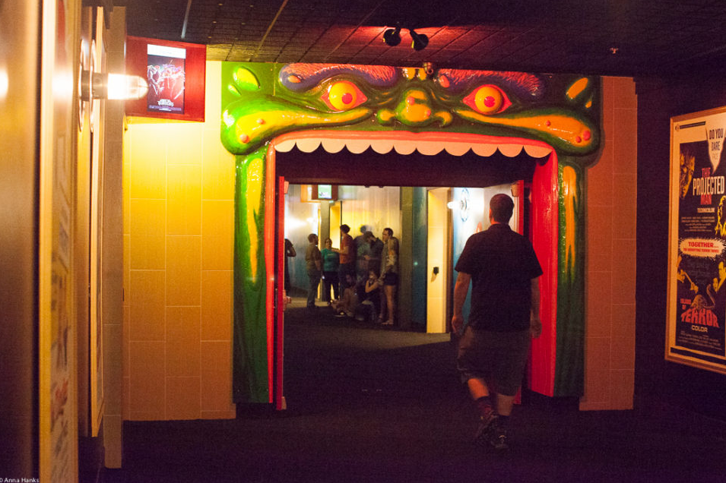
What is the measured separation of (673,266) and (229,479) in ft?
12.8

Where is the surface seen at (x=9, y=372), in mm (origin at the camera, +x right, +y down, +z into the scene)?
(-799, 296, 1704)

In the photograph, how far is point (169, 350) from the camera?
5955mm

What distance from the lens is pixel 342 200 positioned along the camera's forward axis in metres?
18.0

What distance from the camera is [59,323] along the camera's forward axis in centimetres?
212

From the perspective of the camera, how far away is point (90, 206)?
349 cm

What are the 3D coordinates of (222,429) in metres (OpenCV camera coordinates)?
(-1.06, 1.42, 5.70)

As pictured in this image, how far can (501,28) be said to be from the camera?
5.18 metres

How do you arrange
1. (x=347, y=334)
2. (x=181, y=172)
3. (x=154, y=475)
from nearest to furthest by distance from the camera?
1. (x=154, y=475)
2. (x=181, y=172)
3. (x=347, y=334)

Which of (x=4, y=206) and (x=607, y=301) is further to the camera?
(x=607, y=301)

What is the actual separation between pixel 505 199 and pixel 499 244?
1.07 feet

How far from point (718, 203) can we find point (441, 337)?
19.9 feet

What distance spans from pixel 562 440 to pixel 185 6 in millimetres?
3961

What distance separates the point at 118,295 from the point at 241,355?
6.41 feet

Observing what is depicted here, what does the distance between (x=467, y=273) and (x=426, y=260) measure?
22.2 feet

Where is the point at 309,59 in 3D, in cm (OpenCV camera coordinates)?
(-44, -147, 608)

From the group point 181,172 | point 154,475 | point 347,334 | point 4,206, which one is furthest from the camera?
point 347,334

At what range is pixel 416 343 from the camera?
10548 millimetres

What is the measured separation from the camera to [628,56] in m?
5.88

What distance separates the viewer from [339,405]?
6513 millimetres

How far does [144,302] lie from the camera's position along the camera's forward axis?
5908mm

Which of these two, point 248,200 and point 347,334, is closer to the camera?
point 248,200

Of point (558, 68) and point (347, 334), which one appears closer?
point (558, 68)
